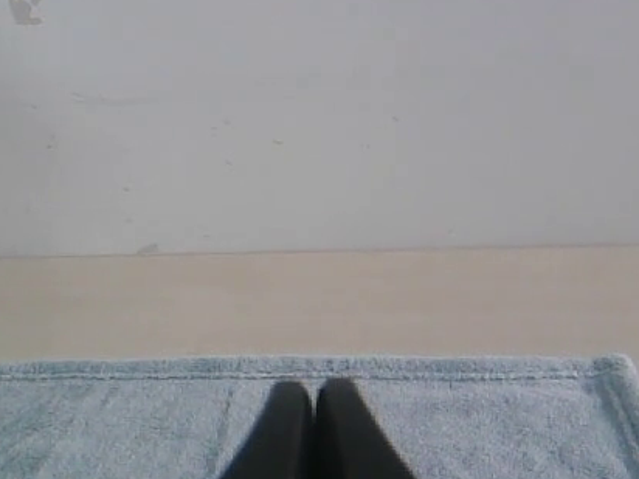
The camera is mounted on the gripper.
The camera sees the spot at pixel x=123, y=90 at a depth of 649 mm.
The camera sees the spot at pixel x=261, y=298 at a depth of 624 mm.
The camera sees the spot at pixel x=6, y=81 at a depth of 652 mm.
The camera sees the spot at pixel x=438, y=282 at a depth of 630 mm.
